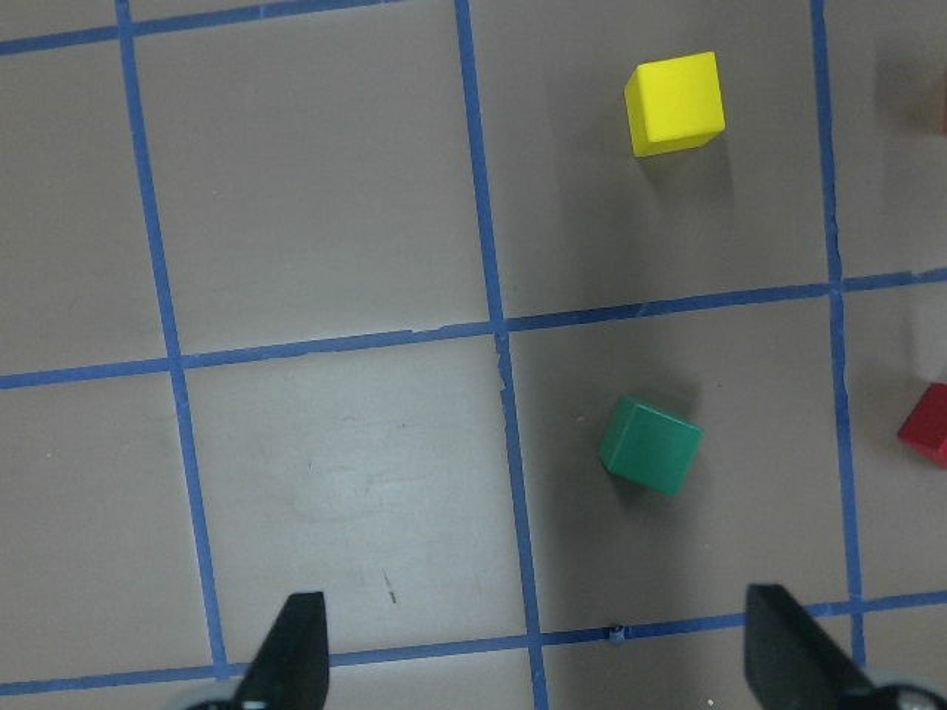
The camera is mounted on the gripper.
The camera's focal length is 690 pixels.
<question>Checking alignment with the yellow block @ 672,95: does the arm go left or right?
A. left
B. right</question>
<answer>B.</answer>
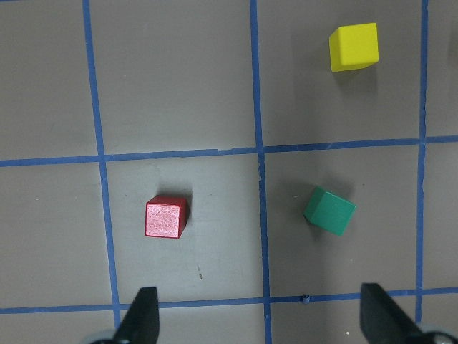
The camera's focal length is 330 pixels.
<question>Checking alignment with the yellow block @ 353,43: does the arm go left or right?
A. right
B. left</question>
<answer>A.</answer>
